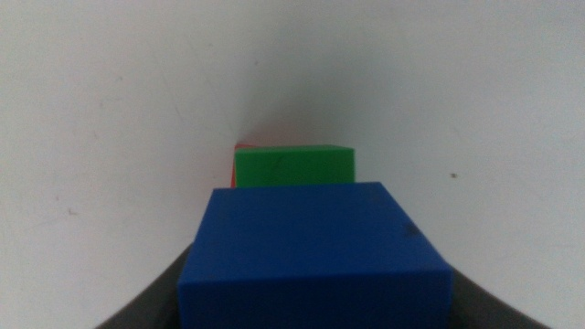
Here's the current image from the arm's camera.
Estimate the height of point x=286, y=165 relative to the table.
0.097 metres
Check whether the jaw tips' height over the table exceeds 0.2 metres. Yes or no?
No
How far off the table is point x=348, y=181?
0.096 metres
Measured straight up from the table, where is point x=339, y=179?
0.097 metres
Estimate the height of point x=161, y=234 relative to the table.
0.000 metres
